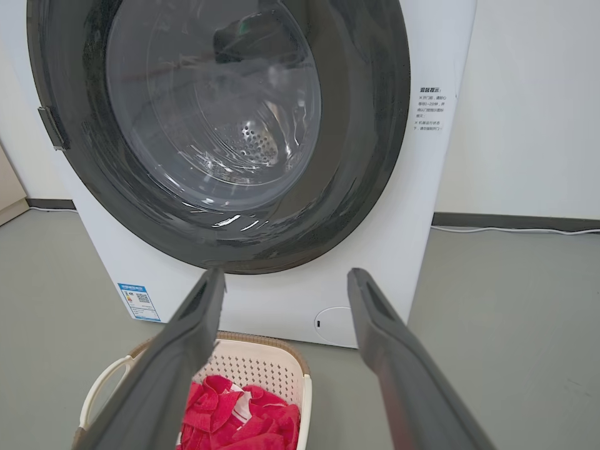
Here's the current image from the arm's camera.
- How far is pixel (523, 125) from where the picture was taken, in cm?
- 96.3 cm.
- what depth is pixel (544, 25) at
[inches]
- 33.0 in.
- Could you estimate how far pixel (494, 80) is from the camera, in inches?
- 36.1 in.
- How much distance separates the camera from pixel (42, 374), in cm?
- 62.7 cm.
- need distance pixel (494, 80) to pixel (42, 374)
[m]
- 1.385 m.
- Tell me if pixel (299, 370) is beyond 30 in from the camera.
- No.
